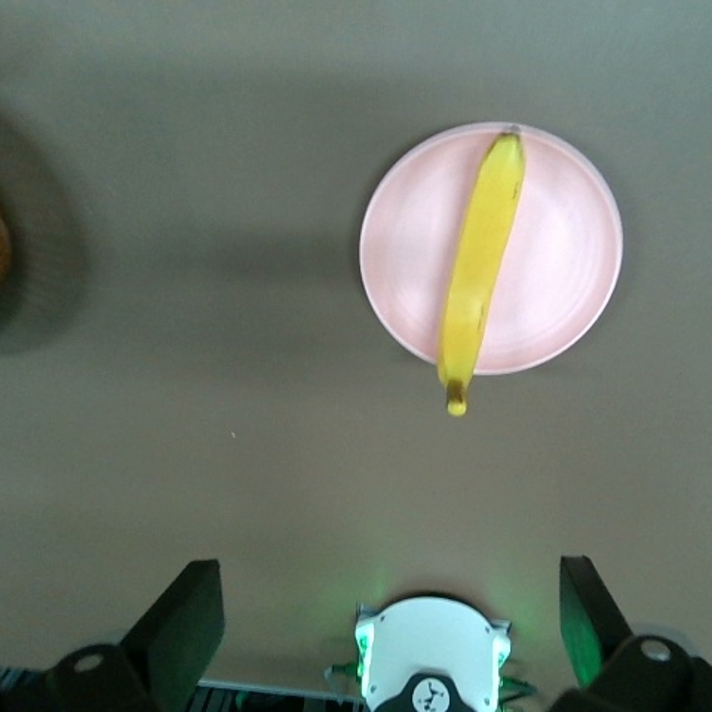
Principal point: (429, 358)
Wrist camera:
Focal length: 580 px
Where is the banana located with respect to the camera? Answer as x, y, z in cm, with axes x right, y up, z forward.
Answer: 4.4, 10.3, 41.5
